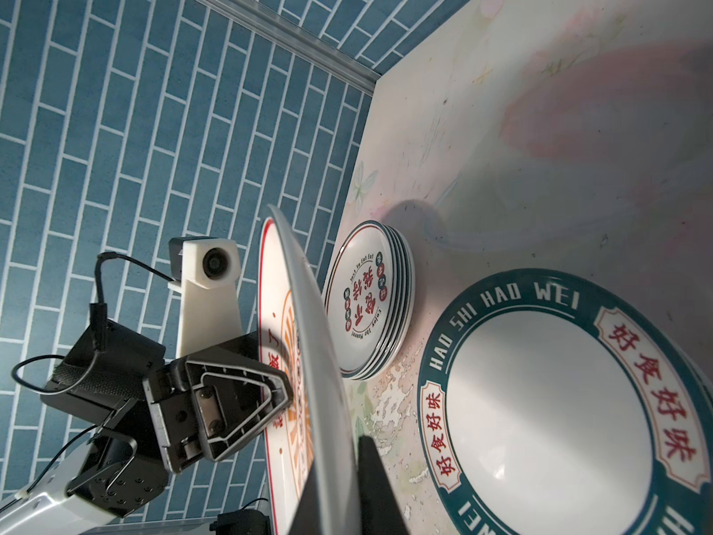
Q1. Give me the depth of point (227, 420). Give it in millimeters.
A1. 172

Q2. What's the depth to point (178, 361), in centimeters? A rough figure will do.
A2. 17

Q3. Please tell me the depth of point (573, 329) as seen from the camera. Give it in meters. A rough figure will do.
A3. 0.19

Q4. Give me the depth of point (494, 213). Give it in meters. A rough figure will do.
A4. 0.30

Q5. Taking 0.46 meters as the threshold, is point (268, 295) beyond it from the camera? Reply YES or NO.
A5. NO

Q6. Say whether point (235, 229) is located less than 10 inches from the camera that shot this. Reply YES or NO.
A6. NO

